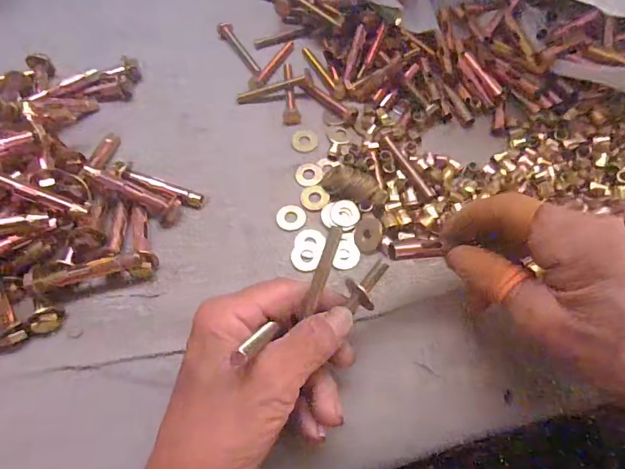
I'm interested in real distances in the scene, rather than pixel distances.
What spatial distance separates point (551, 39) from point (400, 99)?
12.8cm

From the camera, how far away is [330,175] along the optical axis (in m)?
0.309

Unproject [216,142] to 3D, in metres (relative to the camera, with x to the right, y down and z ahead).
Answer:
(-0.074, -0.071, 0.327)

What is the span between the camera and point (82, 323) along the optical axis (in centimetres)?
25.2

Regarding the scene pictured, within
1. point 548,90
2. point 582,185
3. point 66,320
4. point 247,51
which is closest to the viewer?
point 66,320

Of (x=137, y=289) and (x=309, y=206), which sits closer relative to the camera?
(x=137, y=289)

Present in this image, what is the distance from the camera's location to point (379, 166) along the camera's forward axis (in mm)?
304

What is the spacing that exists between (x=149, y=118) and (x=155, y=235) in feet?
0.351

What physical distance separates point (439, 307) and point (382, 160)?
11.1cm

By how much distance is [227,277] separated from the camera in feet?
0.906

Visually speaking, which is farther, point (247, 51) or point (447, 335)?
point (247, 51)

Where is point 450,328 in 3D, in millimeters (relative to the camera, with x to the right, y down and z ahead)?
(86, 58, 261)

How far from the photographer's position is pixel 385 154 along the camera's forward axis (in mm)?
306

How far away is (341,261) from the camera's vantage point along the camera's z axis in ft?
0.908

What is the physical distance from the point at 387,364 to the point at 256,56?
10.75 inches

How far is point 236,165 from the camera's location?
318 millimetres

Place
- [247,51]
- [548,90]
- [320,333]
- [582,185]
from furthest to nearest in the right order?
[247,51]
[548,90]
[582,185]
[320,333]

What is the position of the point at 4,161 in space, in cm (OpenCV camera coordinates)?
(-18.6, -4.4, 25.6)

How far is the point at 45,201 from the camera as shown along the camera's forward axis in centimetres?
25.5

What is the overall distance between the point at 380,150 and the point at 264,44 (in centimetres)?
15.4

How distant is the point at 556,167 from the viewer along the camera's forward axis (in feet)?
0.997

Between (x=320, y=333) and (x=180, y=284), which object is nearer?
(x=320, y=333)

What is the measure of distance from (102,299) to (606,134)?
0.362 meters
